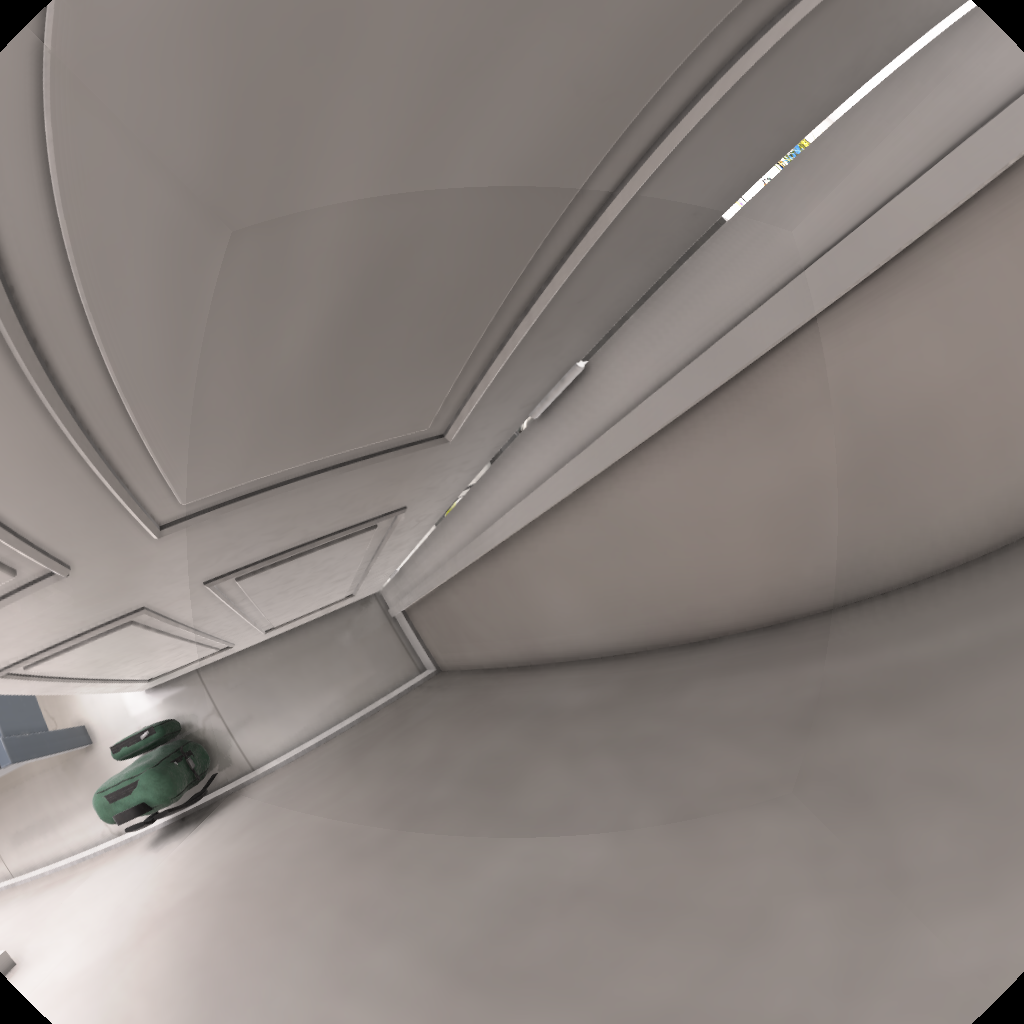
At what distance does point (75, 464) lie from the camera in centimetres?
12.4

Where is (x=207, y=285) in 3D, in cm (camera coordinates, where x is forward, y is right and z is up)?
(10.3, -10.8, 8.0)

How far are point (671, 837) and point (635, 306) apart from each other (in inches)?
40.31

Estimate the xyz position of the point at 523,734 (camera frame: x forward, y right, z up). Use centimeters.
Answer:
(42.5, 1.3, -25.3)

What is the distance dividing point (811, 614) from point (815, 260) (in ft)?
0.92

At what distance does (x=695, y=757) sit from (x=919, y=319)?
0.33m

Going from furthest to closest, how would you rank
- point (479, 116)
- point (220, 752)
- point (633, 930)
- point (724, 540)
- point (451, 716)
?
point (220, 752) → point (451, 716) → point (724, 540) → point (633, 930) → point (479, 116)

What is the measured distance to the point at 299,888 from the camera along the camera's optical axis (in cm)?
24.4

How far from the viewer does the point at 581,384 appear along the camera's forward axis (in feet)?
1.23

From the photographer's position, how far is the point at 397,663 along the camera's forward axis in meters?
1.18

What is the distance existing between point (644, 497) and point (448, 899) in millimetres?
379

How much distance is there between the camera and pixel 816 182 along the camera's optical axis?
15.1 centimetres

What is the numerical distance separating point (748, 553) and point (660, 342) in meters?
0.19

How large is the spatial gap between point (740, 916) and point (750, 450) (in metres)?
0.30

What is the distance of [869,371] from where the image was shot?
0.632 ft

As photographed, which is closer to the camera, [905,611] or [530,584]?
[905,611]

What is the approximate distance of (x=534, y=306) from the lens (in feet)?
0.76

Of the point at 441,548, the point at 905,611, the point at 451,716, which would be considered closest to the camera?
the point at 905,611

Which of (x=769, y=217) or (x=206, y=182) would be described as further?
(x=769, y=217)

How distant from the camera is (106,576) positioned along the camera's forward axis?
0.23 meters

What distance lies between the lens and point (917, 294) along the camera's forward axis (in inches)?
5.65

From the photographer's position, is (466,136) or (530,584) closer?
(466,136)

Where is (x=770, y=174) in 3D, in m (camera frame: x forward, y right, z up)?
(2.457, 2.459, 3.210)
